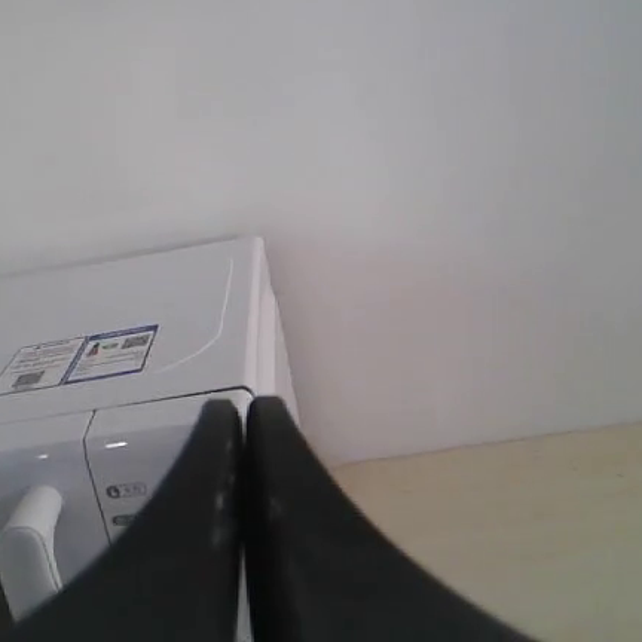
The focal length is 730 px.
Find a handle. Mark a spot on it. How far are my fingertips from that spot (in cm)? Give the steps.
Where the fingertips would meet: pixel (241, 449), depth ≈ 12.0 cm
Handle: pixel (30, 571), depth ≈ 32.6 cm
Ahead = object depth - fingertip depth = 32.6 - 12.0 = 20.6 cm
Right of the fingertips ≈ -9.4 cm
Down from the fingertips ≈ 10.8 cm
Straight-line distance = √(ahead² + right² + down²) = √(20.6² + (-9.4)² + 10.8²) = 25.1 cm
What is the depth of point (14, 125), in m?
0.617
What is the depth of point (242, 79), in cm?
59.5
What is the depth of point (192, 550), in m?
0.074
